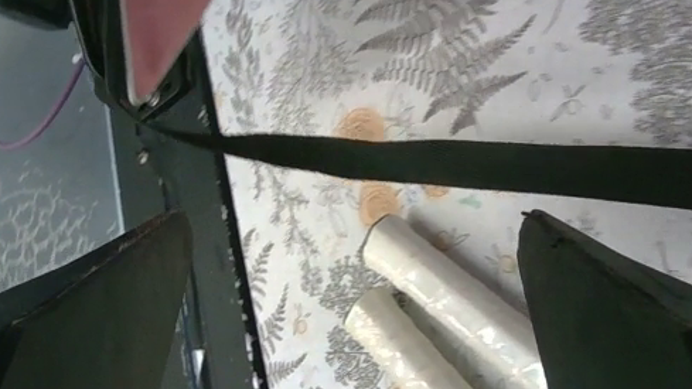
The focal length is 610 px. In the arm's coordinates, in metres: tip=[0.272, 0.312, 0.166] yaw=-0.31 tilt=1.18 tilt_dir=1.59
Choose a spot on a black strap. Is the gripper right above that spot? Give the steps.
Black strap: at (599, 171)
Where the gripper would land: (579, 239)
Offset right in the image ≈ 0.011 m
Offset up in the image ≈ 0.030 m
Image right, in the arm's axes = (cos(yaw), sin(yaw)) = (cos(-0.31), sin(-0.31)) = (0.952, -0.305)
Image up, in the arm's axes = (-sin(yaw), cos(yaw)) = (0.305, 0.952)
Move = offset right * image right + offset up * image up = 0.011 * (0.952, -0.305) + 0.030 * (0.305, 0.952) = (0.020, 0.025) m
Goal = tip + move = (0.272, 0.312) + (0.020, 0.025) = (0.292, 0.337) m
Distance to move = sqrt(0.020^2 + 0.025^2) = 0.032 m
Lined up (within 0.02 m)? 0.032 >= 0.02, so no
